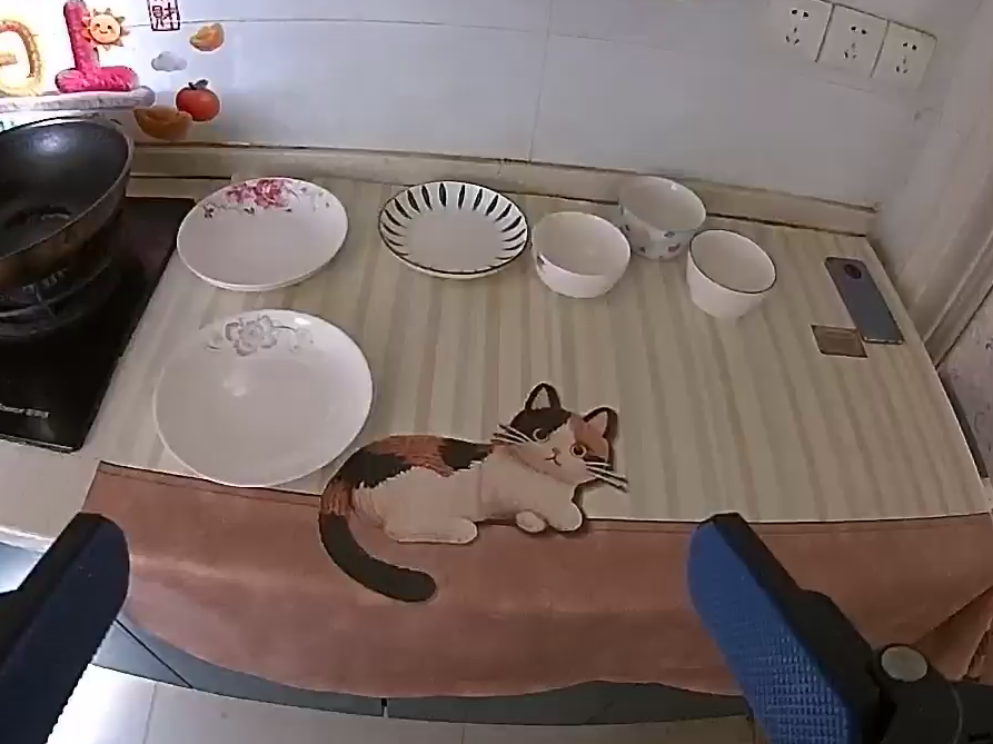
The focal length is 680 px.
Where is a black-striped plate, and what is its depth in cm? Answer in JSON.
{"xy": [453, 227], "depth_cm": 85.2}
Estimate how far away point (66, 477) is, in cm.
58.5
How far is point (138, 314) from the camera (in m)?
0.734
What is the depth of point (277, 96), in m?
0.844
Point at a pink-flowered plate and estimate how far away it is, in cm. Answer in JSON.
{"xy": [264, 232], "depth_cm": 84.3}
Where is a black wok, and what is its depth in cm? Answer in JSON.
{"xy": [13, 208], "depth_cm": 73.9}
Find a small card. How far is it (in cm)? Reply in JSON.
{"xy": [840, 341], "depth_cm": 72.5}
